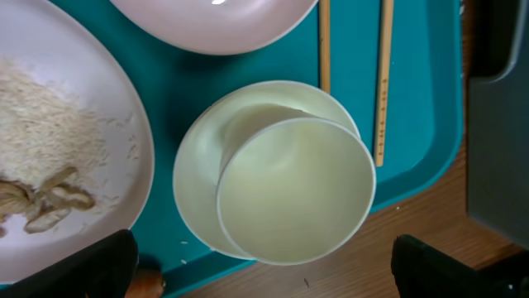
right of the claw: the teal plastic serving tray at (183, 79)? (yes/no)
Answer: no
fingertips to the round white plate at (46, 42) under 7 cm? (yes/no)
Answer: no
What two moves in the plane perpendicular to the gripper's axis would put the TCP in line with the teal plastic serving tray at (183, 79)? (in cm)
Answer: 5.4 cm to the left / 3.6 cm up
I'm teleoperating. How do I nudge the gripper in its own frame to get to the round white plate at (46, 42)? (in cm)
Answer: 12.4 cm to the left / 6.0 cm up / 9.1 cm forward
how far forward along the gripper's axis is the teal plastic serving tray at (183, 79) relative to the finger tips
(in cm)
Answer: approx. 11.0 cm
